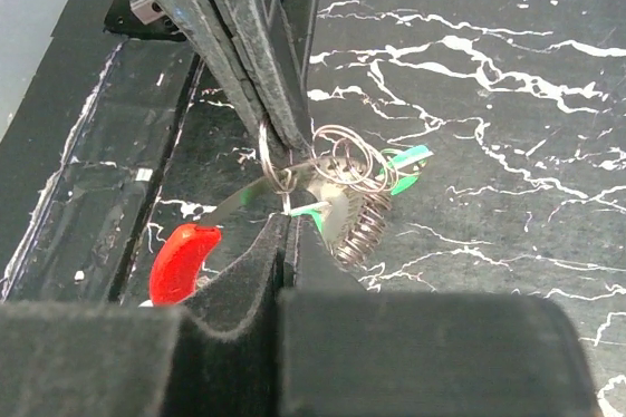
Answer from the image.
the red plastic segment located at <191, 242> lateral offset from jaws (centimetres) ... 3 to the left
